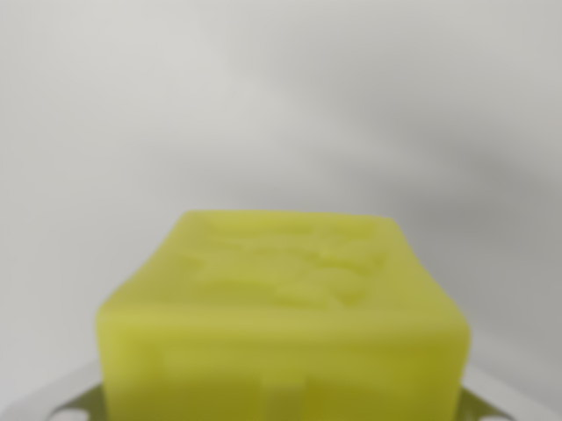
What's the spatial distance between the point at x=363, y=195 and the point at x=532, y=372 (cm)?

About 18 centimeters.

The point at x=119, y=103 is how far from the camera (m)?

Depth: 0.26 meters.

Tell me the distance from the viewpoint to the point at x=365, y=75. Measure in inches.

The depth is 10 inches.

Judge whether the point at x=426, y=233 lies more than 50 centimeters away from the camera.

No

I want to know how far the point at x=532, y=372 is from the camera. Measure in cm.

Its depth is about 32 centimeters.

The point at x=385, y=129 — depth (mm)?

About 267 millimeters from the camera.

